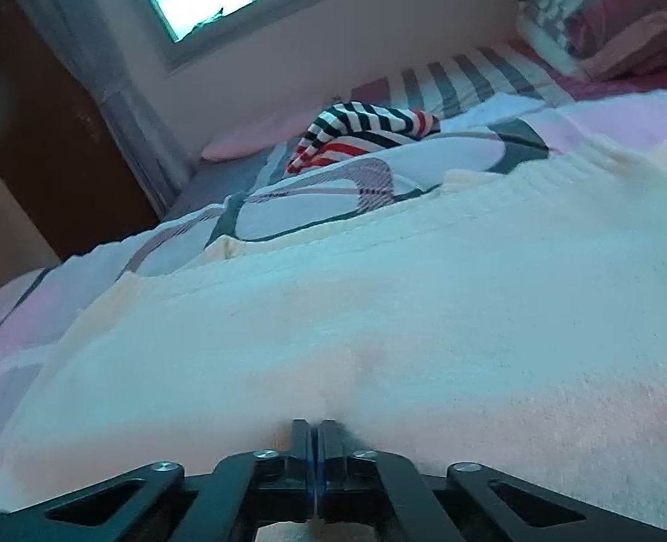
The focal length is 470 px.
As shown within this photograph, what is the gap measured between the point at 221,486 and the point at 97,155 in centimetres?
214.9

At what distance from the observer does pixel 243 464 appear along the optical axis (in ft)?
0.290

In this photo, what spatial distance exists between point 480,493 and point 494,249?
0.147 meters

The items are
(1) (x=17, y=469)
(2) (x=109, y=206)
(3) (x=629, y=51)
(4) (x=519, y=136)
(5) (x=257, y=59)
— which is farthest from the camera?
(2) (x=109, y=206)

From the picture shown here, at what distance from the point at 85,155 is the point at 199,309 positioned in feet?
6.552

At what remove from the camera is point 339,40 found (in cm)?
160.1

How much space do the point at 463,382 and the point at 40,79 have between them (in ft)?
7.210

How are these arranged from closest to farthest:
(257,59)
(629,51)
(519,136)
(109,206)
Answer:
(519,136) → (629,51) → (257,59) → (109,206)

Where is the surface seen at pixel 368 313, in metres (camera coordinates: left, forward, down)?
(-0.016, 0.205, 0.019)

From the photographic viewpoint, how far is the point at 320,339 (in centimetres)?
20.3

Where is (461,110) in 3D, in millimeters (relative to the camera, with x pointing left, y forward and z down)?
(-324, 1109, -413)

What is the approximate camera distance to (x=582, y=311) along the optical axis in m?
0.156

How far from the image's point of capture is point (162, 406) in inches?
8.22

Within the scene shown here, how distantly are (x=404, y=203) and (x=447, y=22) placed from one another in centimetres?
156.7

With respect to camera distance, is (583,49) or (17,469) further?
(583,49)

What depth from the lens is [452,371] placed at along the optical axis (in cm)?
16.1

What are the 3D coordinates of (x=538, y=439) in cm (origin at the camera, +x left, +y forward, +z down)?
(-6.3, 12.5, 5.0)

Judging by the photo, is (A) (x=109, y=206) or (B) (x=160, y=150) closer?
(B) (x=160, y=150)

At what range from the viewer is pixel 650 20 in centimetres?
80.9

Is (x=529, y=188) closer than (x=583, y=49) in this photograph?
Yes

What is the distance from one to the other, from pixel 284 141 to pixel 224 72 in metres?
0.516

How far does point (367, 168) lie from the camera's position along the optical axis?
34.4 cm

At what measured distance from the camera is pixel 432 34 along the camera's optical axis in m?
1.540
